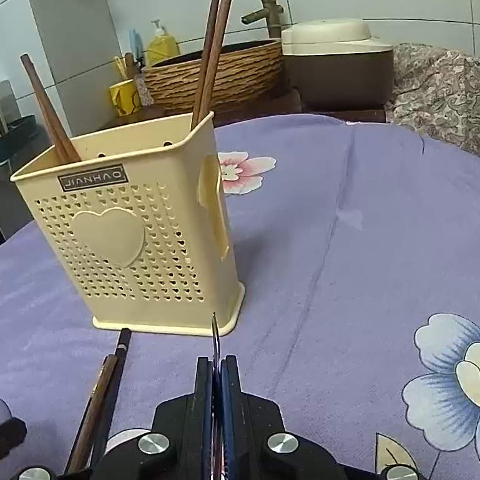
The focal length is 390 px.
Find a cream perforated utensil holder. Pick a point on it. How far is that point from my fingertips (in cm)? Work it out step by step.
Where the fingertips would meet: at (218, 376), depth: about 12.9 cm
Cream perforated utensil holder: at (141, 236), depth: about 24.9 cm
Ahead = object depth - fingertip depth = 24.9 - 12.9 = 12.0 cm
Right of the fingertips: about -5.0 cm
Down from the fingertips: about -5.9 cm
Total distance = sqrt(ahead^2 + right^2 + down^2) = sqrt(12.0^2 + (-5.0)^2 + (-5.9)^2) = 14.3 cm
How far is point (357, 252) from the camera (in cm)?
33.5
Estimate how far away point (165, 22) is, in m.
1.066
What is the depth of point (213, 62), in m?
0.230
